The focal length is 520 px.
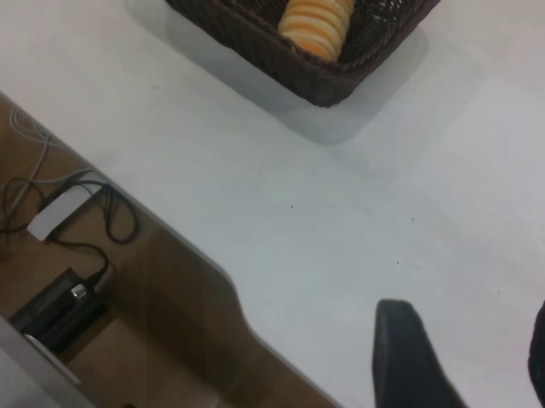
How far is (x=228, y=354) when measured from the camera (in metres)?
1.201

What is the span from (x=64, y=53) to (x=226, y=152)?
0.199 m

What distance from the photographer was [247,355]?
3.942 feet

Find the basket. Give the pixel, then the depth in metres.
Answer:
(256, 35), 0.435 metres

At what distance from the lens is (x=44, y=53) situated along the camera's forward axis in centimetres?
52.3

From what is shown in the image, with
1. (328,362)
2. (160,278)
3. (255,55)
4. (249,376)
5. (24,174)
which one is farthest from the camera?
(24,174)

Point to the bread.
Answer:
(317,20)

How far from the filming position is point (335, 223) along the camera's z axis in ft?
1.502

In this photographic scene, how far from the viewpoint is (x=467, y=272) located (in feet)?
1.457

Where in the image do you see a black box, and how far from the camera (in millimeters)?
(55,310), 1153 millimeters

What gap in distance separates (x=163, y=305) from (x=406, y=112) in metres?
0.891

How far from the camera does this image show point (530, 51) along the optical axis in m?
0.561

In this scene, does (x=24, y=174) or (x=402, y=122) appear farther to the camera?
(x=24, y=174)

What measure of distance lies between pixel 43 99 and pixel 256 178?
0.219 metres

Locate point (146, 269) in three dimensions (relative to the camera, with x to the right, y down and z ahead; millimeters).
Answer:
(-300, 153, 1286)

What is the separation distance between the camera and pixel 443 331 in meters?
0.421

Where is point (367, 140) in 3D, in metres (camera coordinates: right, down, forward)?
(0.096, -0.065, 0.499)

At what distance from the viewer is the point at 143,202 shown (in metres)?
0.457

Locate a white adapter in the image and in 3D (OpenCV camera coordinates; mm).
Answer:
(60, 212), at (-533, 10, 1337)

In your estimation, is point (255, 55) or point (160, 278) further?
point (160, 278)

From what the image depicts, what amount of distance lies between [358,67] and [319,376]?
0.249 m
